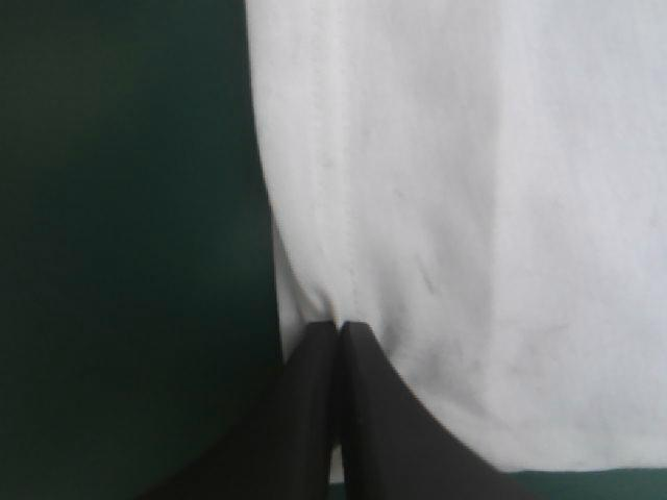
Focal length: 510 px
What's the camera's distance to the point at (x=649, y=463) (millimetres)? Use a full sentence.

The point at (x=649, y=463) has a depth from the camera of 117 mm.

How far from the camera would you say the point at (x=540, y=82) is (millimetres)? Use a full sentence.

The camera sees the point at (x=540, y=82) at a depth of 107 mm.

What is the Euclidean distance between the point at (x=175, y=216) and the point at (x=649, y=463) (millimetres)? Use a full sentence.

distance from the point at (x=175, y=216) to the point at (x=649, y=463) is roughly 118 mm

